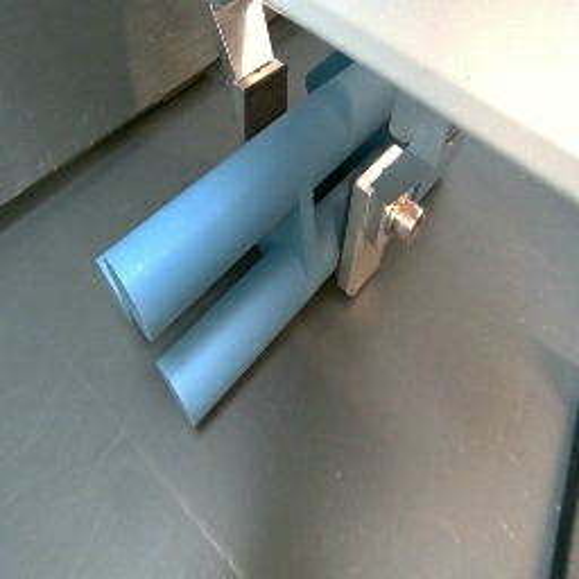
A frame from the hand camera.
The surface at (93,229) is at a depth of 6 in.
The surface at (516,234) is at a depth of 6 in.
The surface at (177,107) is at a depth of 8 in.
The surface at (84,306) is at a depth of 5 in.
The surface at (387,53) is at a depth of 3 in.
